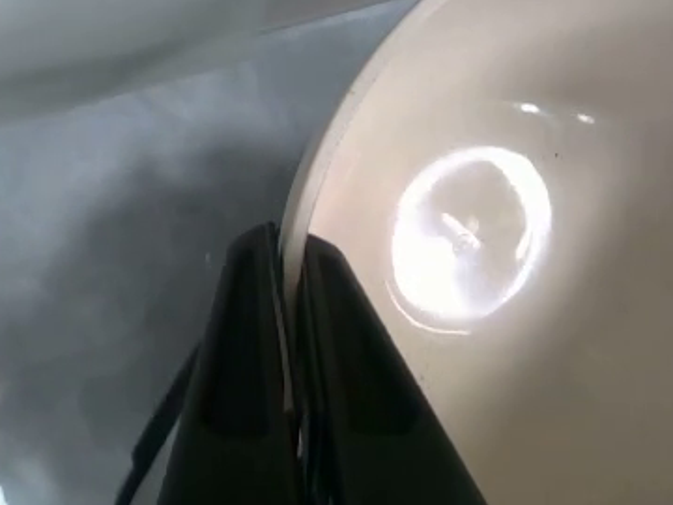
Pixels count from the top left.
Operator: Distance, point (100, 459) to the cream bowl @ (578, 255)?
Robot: 56.6 centimeters
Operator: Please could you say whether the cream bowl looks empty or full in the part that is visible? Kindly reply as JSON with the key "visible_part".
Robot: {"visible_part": "empty"}
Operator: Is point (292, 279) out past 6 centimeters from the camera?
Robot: yes
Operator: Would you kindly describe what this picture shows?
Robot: A close-up from a gripper's camera shows two dark fingers at the edge of a shiny cream bowl, with a blurry grey surface beneath and a pale shape in the upper left.
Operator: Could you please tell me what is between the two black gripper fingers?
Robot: The rim of a pale, rounded dish is between the two black gripper fingers.
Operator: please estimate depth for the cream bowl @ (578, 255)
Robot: 18.2 centimeters
